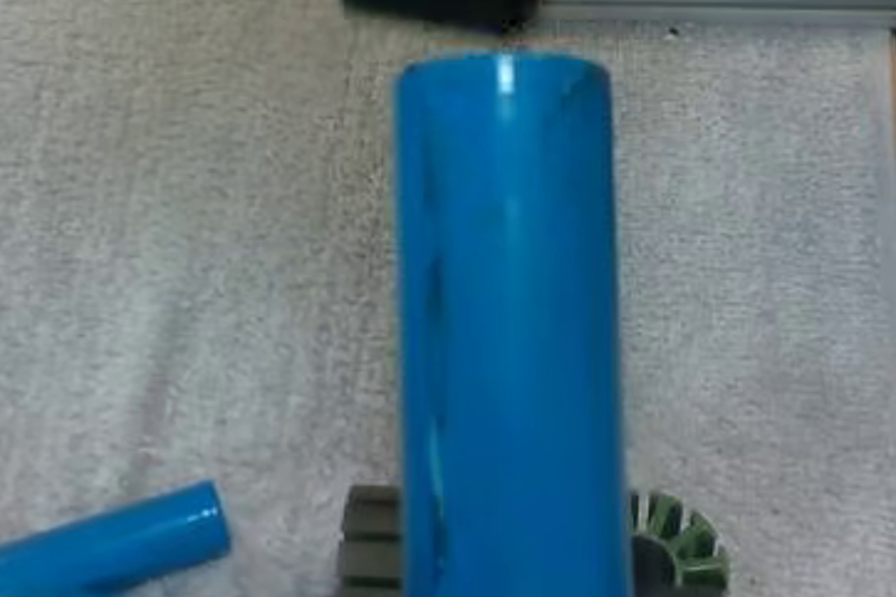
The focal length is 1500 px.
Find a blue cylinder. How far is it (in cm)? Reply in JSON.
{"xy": [513, 501], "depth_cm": 9.6}
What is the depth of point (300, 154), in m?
0.456
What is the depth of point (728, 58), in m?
0.470
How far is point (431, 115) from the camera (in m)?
0.096
